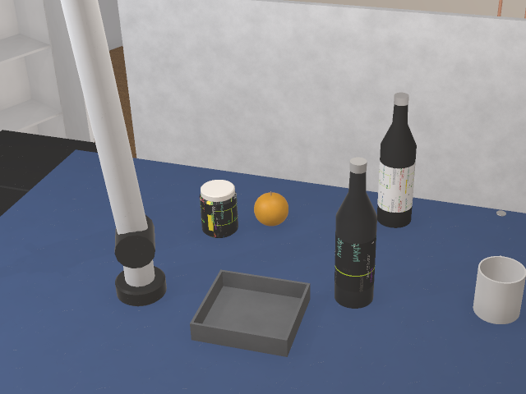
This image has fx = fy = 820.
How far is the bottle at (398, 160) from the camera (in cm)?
173.1
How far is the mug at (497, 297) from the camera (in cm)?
155.3
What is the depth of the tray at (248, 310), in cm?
154.3
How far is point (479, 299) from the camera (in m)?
1.528
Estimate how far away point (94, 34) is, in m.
1.339
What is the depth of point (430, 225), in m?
1.819
